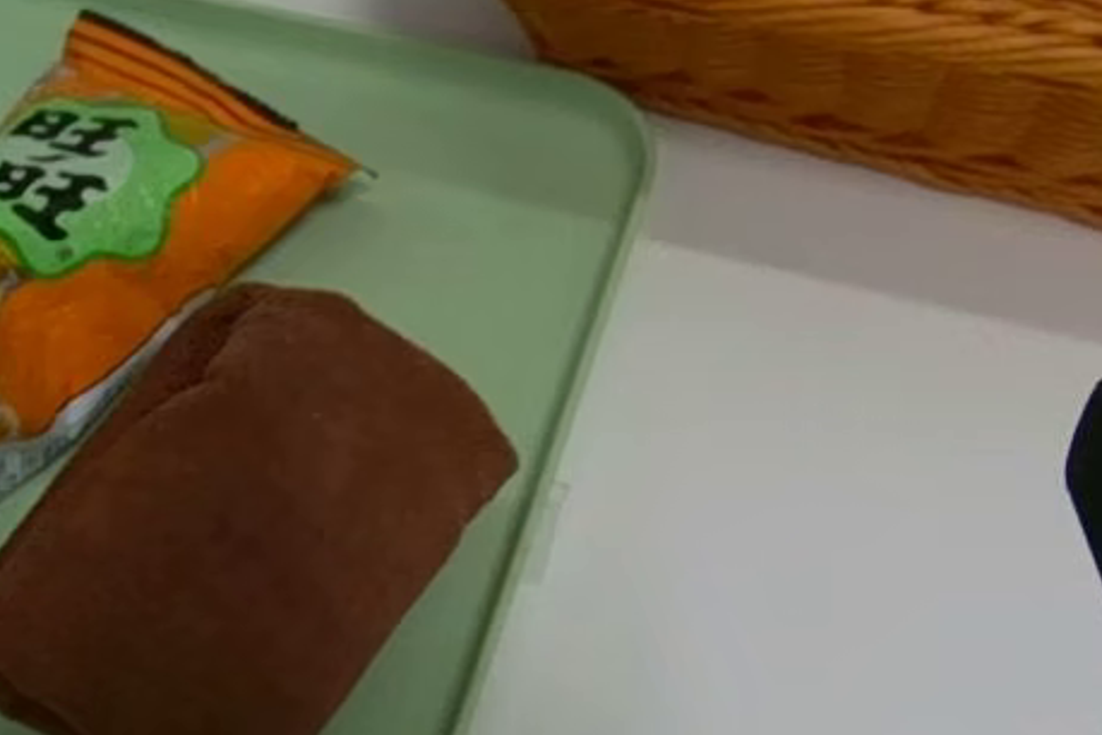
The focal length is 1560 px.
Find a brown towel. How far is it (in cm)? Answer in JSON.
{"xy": [212, 570], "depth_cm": 33.3}
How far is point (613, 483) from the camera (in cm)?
40.8
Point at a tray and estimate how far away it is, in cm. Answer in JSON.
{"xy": [478, 241], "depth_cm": 44.7}
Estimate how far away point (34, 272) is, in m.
0.384
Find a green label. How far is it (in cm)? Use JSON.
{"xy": [73, 181], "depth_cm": 39.5}
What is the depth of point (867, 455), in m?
0.406
